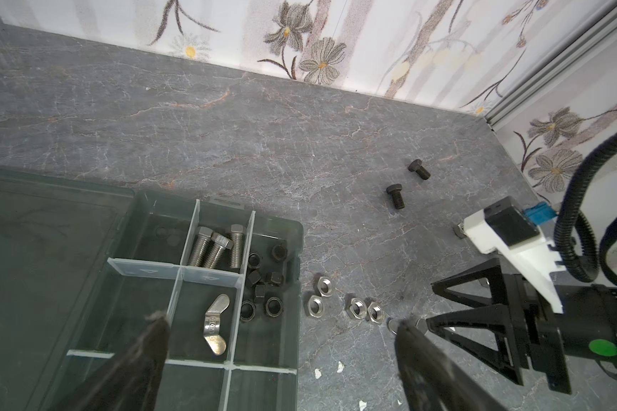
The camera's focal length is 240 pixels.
Measured at the fingertips, my distance to the silver screw located at [203, 233] is 21.3 centimeters.
